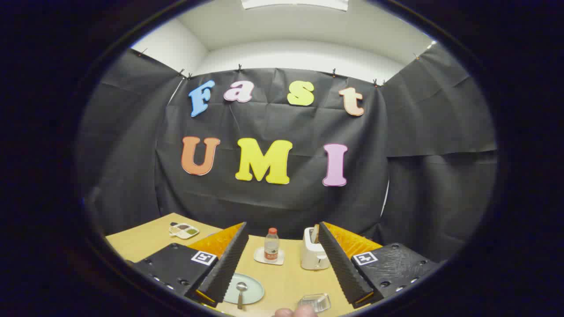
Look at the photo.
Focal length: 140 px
From this vantage point, how far off is the spot at pixel (273, 89)?
(a) 3523 mm
(b) 1466 mm
(c) 2273 mm
(d) 946 mm
Answer: (d)
From this vantage point, how far off is the spot at pixel (176, 154)?
(a) 2118 mm
(b) 3391 mm
(c) 826 mm
(d) 1323 mm
Answer: (c)
Is the spot at pixel (213, 210) at less than 400 mm from the camera?
(a) Yes
(b) No
Answer: (b)
depth from camera for the spot at pixel (297, 221)
(a) 4466 mm
(b) 823 mm
(c) 1447 mm
(d) 2542 mm
Answer: (b)
